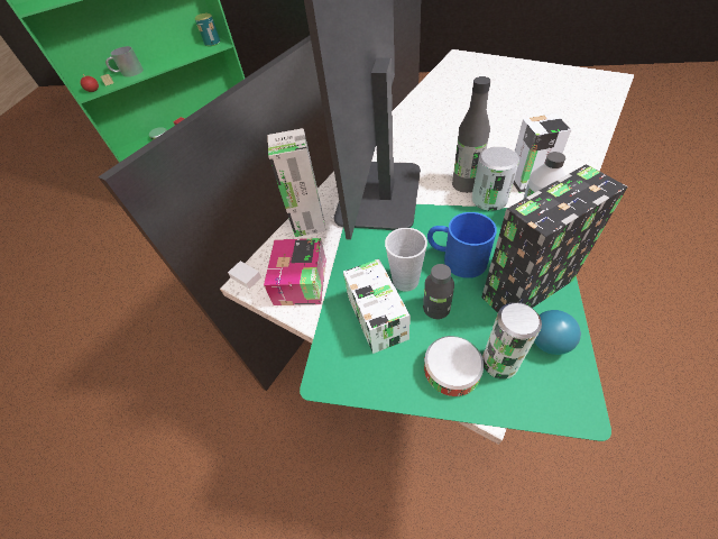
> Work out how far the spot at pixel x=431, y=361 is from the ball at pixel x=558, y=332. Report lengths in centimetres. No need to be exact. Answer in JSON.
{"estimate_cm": 18}
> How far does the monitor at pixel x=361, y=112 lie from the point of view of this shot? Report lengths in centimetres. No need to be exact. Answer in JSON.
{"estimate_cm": 58}
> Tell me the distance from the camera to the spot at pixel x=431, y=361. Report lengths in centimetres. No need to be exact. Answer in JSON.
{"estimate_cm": 56}
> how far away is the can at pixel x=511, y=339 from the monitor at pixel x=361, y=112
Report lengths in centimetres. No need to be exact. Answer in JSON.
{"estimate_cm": 39}
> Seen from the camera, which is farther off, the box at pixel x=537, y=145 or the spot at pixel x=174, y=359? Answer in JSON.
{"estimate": "spot at pixel x=174, y=359"}
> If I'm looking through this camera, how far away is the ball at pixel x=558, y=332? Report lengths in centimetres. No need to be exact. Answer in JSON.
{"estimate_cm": 54}
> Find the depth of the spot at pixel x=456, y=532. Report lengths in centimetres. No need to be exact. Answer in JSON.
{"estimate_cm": 100}
